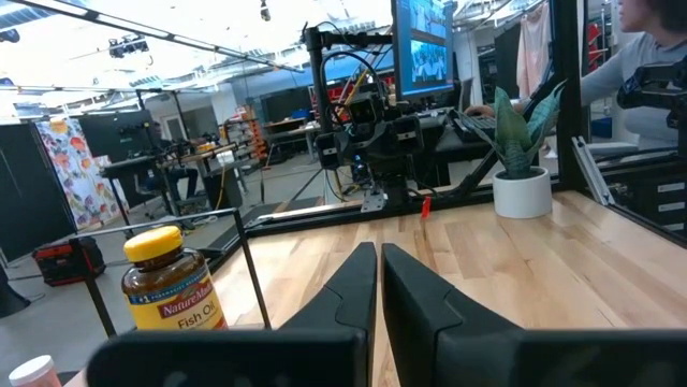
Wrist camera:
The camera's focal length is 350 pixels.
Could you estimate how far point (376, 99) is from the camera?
The camera is 569 mm from point (376, 99).
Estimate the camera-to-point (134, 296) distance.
287 mm from the camera.
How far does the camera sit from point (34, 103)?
Point (34, 103) sits about 4161 mm away.
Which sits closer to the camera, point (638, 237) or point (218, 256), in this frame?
Point (638, 237), it seems.
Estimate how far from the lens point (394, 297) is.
It's roughly 83 mm from the lens.
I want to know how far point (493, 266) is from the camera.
Somewhere near 421 mm.
